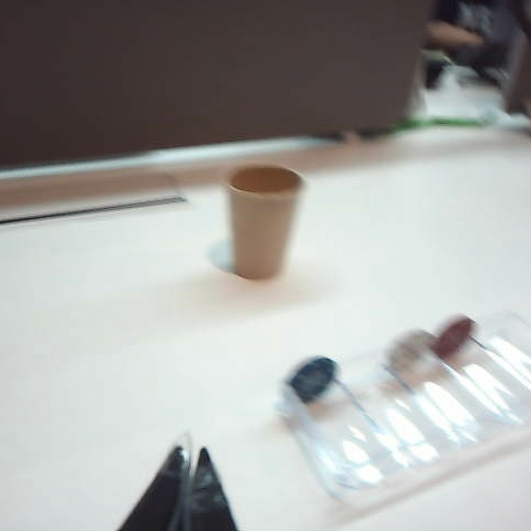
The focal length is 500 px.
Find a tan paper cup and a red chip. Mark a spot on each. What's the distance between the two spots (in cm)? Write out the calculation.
Tan paper cup: pixel (263, 209), depth ≈ 42.1 cm
Red chip: pixel (453, 337), depth ≈ 37.3 cm
Difference across the image ≈ 17.0 cm
Depth difference = 42.1 - 37.3 = 4.8 cm
Total distance = √(difference across the image² + depth difference²) = √(17.0² + 4.8²) = 17.7 cm
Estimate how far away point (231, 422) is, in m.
0.331
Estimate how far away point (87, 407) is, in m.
0.340
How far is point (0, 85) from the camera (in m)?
0.590
